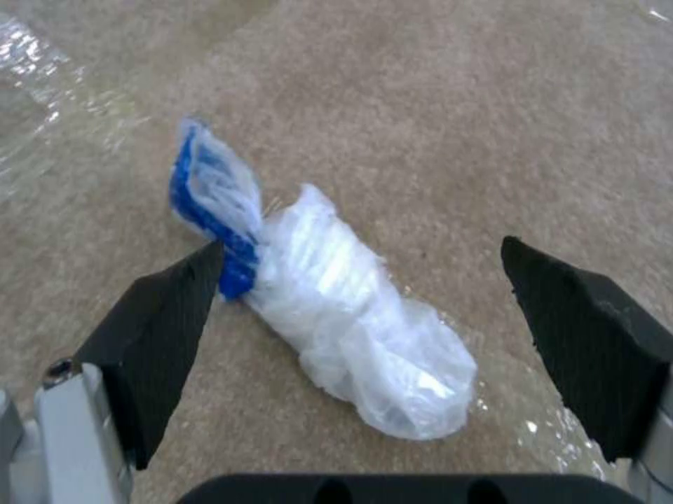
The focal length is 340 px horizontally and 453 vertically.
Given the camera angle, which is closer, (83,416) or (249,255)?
(83,416)

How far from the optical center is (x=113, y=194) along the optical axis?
0.230 metres

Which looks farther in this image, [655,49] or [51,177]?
[655,49]

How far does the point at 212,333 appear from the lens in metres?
0.196

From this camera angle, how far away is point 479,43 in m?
0.388

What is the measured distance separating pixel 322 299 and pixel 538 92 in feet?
1.074

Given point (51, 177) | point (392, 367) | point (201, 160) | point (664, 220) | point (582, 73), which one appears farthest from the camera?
point (582, 73)

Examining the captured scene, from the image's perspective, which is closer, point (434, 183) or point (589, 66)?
point (434, 183)

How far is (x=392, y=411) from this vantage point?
15.2cm

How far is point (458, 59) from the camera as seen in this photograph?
368 mm

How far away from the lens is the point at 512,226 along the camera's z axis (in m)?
0.266

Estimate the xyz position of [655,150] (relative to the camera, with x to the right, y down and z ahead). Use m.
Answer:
(0.313, -0.074, 0.333)

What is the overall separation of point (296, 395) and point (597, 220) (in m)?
0.266

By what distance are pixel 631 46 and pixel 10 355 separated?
649mm

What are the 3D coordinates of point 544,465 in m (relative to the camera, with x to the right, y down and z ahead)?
(0.114, 0.088, 0.185)

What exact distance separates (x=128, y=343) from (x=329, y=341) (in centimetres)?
10.4

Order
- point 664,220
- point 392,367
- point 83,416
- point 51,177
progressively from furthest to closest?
1. point 664,220
2. point 51,177
3. point 392,367
4. point 83,416

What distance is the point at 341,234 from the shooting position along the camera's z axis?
18.0 cm

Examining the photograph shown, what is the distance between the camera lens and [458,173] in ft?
0.938

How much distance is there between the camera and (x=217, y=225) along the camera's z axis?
0.179 m

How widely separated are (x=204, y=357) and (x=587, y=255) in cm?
27.7

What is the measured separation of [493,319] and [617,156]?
8.53 inches

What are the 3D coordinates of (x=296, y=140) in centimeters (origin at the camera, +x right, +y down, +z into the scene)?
(-3.3, -6.8, 27.9)
